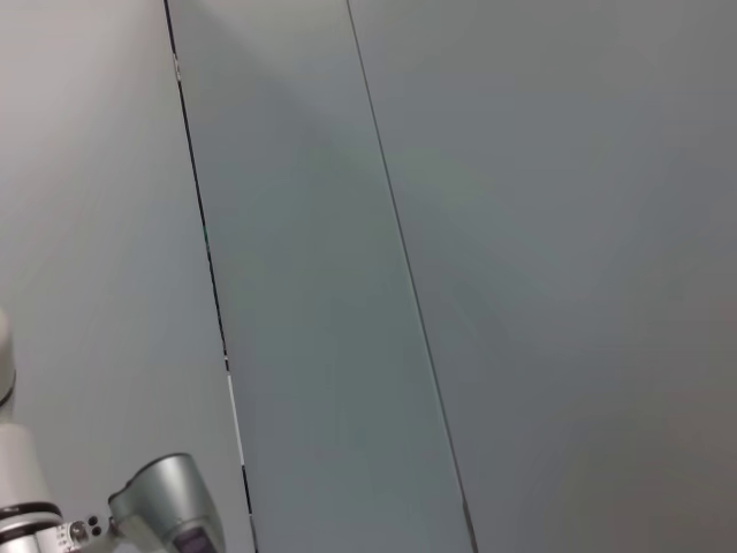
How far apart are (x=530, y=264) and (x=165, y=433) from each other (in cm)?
55.5

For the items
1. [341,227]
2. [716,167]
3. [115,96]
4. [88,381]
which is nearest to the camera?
[716,167]

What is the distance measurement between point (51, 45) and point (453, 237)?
0.683 metres

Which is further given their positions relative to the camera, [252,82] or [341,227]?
[252,82]

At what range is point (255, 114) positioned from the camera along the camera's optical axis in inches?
35.85

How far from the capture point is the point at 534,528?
56.7 cm

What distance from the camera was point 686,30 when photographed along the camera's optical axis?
465mm

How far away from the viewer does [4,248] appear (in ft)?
2.801

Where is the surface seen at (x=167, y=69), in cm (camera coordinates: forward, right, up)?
(107.2, -31.8, 31.8)

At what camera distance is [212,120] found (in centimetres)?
100.5

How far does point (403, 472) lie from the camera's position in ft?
2.268

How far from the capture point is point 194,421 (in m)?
0.922

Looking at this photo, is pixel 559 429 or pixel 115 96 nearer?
pixel 559 429

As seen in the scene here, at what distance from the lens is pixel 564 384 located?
0.542m

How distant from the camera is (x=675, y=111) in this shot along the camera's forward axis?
471 millimetres

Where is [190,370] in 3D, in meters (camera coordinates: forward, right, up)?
(0.941, -0.249, -0.124)

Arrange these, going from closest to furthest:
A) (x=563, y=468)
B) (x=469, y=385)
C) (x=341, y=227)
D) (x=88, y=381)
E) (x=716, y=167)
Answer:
(x=716, y=167)
(x=563, y=468)
(x=469, y=385)
(x=341, y=227)
(x=88, y=381)

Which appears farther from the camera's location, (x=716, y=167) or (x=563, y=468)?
(x=563, y=468)

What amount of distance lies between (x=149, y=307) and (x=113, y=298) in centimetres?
4.6

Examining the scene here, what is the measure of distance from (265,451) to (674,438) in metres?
0.560

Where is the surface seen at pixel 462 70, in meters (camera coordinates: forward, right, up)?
(0.621, 0.076, 0.184)

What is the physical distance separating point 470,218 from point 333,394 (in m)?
0.282

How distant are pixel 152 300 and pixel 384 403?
0.396 meters
